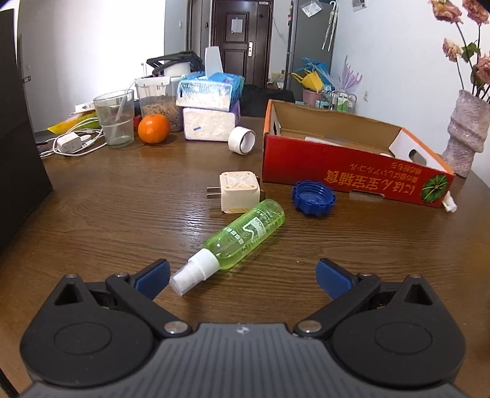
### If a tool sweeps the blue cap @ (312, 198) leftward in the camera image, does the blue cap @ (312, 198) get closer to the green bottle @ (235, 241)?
Yes

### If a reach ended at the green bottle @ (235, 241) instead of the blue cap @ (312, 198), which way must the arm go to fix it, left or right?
Right

